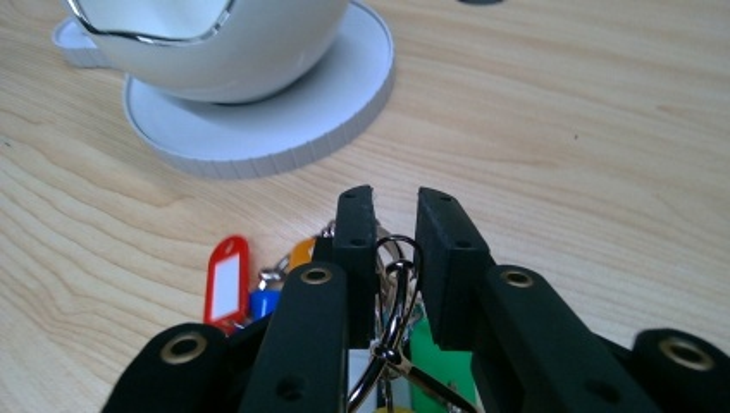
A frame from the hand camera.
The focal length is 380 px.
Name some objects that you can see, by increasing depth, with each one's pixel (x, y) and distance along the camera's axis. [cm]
- red key tag: [226, 295]; 14.9 cm
- white ceramic gravy boat: [204, 50]; 15.2 cm

